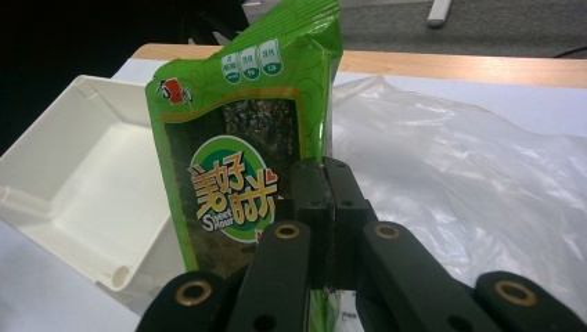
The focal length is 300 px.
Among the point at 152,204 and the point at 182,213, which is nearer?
the point at 182,213

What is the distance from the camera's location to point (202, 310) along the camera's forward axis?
5.2 centimetres

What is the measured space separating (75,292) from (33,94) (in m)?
0.813

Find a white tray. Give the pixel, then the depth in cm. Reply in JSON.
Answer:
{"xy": [76, 187], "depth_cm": 41.6}

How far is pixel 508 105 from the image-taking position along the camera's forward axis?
0.295 metres

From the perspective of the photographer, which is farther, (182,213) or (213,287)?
(182,213)

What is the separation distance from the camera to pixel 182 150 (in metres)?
0.146

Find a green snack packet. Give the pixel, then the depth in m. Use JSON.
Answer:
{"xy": [238, 166], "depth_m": 0.136}

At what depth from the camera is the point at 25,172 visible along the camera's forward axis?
15.08 inches

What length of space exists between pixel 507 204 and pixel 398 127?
88 mm

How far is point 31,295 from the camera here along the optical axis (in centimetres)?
34.3

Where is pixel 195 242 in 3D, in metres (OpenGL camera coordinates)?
(-0.052, -0.042, -0.162)

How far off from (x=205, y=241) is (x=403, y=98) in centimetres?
16.2

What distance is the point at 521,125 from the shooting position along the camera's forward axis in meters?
0.282

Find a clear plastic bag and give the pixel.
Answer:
(470,172)

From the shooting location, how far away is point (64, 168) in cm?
41.7

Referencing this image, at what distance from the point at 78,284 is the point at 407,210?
35.8cm

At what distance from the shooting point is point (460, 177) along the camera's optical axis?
21.5 centimetres

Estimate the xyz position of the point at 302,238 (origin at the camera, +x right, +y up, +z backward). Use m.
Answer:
(0.002, -0.017, -0.070)
